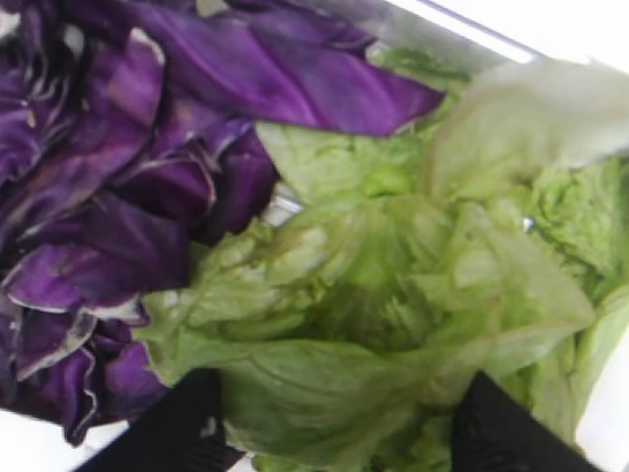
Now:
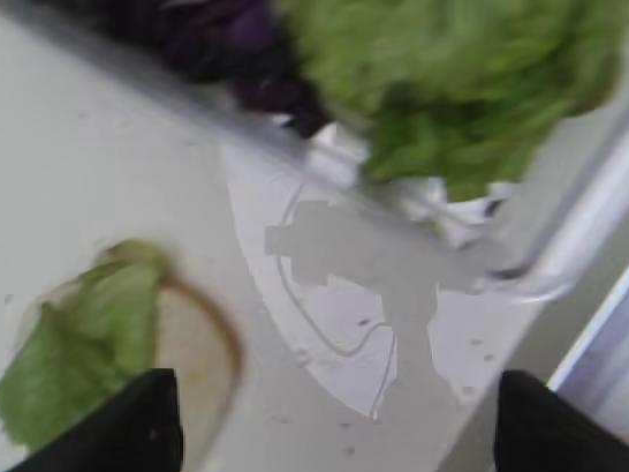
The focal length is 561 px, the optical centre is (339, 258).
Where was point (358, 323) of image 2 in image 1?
out of view
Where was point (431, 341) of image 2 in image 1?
out of view
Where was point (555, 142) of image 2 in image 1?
hidden
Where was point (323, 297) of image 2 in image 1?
out of view
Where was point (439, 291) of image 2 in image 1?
out of view
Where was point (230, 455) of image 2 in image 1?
out of view
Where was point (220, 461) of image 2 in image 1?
out of view
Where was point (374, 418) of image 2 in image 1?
out of view
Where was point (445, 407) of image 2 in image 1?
out of view
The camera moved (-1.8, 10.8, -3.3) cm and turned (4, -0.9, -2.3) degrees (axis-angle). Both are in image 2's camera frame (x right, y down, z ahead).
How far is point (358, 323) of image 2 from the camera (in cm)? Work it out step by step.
Same point in image 1: out of view, so can't triangulate
Estimated depth ~ 21.0 cm
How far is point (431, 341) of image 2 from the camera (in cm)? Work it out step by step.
Same point in image 1: out of view, so can't triangulate
Estimated depth ~ 20.9 cm
